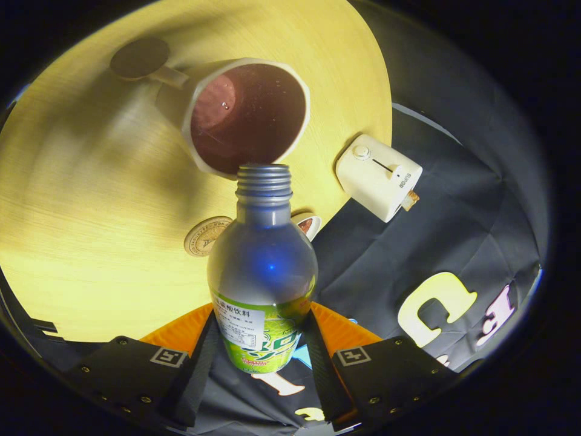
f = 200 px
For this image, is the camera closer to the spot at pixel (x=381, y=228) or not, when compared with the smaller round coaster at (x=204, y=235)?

no

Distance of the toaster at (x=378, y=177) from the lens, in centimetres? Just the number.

35.8

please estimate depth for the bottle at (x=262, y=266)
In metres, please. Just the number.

0.087

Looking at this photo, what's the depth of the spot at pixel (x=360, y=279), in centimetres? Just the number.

63.1

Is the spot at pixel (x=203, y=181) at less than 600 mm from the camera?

yes

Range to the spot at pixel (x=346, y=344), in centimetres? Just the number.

8.4

